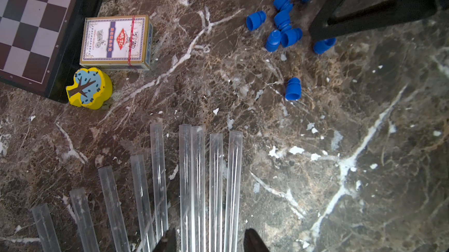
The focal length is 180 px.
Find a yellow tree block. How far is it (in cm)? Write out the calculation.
Pixel: (91, 91)
Edge pixels: (73, 79), (106, 100)
Size in the image = √((106 - 73)² + (100 - 79)²) = 39 px
Actual size ≈ 4.9 cm
Distance = focal length × actual size / size in the image = 180 × 4.9 / 39 = 22.6 cm
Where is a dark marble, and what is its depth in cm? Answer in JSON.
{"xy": [356, 227], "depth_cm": 18.1}
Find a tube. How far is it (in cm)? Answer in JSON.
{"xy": [235, 134], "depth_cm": 20.7}
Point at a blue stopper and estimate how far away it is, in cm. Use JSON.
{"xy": [323, 46], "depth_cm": 19.0}
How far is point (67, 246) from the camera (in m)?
0.22
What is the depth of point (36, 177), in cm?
24.0
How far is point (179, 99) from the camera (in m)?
0.22
